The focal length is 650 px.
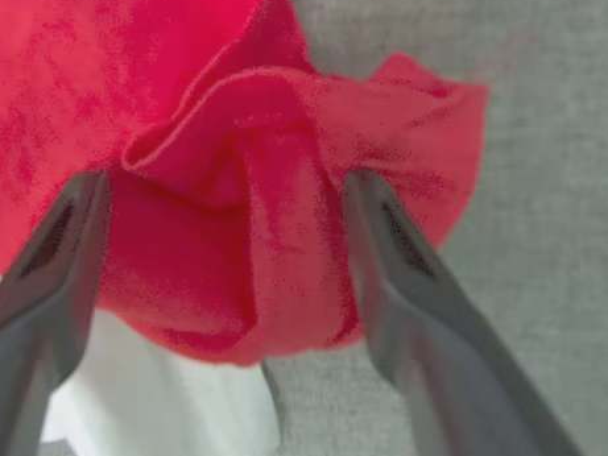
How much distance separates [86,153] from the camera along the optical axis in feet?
0.423

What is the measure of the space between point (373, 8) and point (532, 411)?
0.080 metres

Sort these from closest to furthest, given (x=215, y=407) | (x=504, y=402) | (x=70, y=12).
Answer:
(x=504, y=402) → (x=70, y=12) → (x=215, y=407)

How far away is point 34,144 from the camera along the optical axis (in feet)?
0.428

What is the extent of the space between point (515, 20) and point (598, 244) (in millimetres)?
48

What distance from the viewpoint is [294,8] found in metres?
0.123

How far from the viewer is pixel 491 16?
4.84 inches

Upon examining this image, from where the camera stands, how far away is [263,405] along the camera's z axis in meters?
0.153

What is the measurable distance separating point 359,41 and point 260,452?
95 mm

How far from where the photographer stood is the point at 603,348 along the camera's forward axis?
147 mm

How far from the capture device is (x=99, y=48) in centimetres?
12.3

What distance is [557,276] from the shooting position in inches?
5.56

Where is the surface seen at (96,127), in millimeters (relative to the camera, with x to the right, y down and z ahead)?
(-43, -21, 127)

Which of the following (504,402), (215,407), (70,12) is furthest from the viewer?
(215,407)

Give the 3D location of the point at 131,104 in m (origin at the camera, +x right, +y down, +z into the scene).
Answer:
(-0.035, -0.025, 0.124)

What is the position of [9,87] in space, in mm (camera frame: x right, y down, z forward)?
(-62, -30, 128)

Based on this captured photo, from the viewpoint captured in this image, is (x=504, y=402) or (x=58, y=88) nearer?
(x=504, y=402)

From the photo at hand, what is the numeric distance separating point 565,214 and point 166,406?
9.1 cm

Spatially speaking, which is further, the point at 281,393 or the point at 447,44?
the point at 281,393

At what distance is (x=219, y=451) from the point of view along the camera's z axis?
0.147m

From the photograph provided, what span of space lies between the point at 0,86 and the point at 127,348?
0.062 meters

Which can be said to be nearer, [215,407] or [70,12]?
[70,12]
